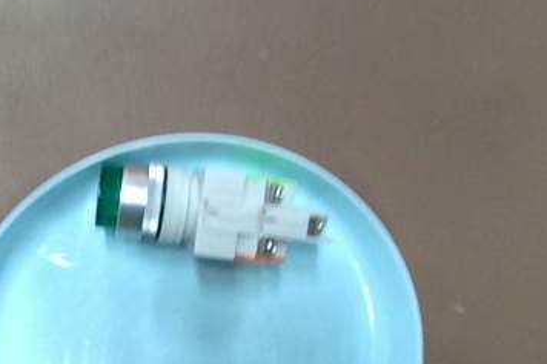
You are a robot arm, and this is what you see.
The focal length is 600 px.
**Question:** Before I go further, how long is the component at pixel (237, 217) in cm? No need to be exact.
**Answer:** roughly 8 cm

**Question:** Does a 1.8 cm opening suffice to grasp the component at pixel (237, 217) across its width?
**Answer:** no

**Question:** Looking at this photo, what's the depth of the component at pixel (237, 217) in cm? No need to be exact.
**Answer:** roughly 20 cm

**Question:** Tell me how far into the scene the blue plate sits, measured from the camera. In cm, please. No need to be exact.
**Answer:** roughly 23 cm

